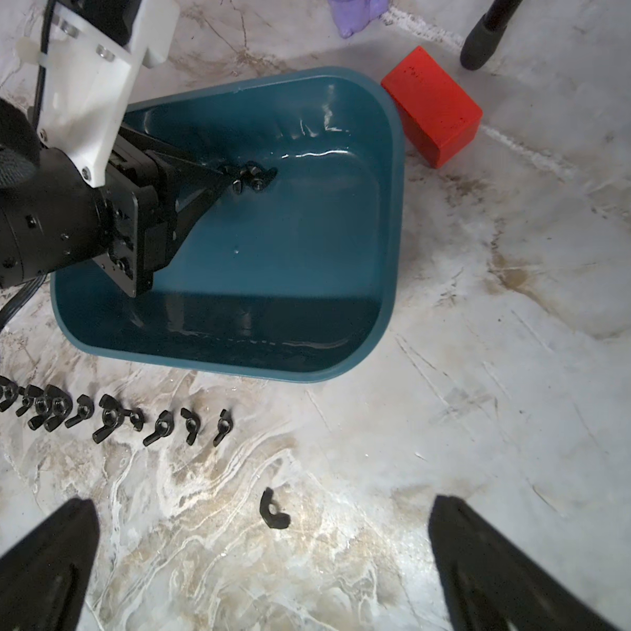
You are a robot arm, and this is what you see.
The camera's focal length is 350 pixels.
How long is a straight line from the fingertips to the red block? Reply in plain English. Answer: It's 22.1 centimetres.
